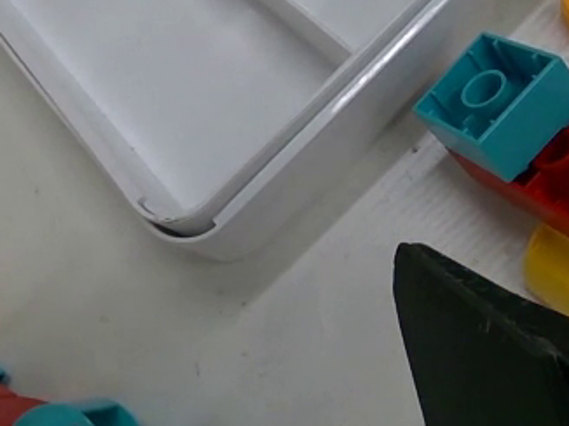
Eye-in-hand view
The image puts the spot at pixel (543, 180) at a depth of 20 cm.
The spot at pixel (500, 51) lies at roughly 20 cm from the camera.
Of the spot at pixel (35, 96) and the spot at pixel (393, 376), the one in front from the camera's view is the spot at pixel (393, 376).
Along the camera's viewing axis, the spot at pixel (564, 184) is 19 cm out.
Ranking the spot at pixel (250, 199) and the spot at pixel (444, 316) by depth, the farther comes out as the spot at pixel (250, 199).
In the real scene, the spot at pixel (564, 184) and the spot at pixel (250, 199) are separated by 9 cm, point to point.
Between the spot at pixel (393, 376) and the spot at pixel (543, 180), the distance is 8 cm.
